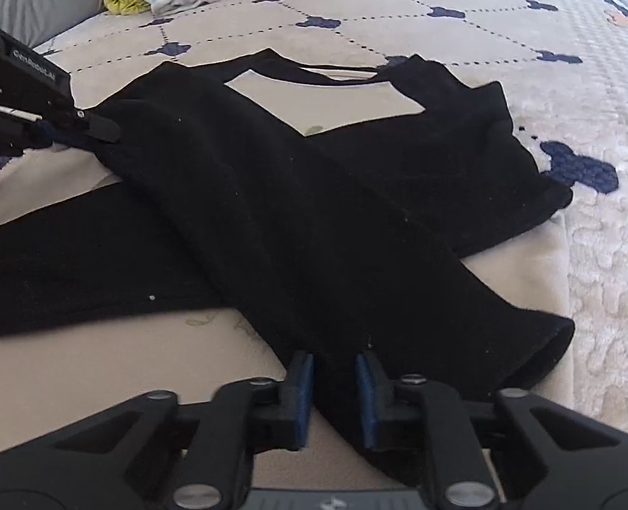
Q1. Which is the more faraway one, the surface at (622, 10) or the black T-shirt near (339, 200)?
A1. The surface at (622, 10).

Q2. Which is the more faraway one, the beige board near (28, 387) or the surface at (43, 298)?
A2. The surface at (43, 298).

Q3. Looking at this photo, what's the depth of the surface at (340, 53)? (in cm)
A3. 45.0 centimetres.

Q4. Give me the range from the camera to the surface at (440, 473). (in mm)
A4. 60 millimetres.

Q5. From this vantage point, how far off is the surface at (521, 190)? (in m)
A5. 0.219 metres.

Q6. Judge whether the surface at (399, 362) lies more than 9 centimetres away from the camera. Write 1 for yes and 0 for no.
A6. 1

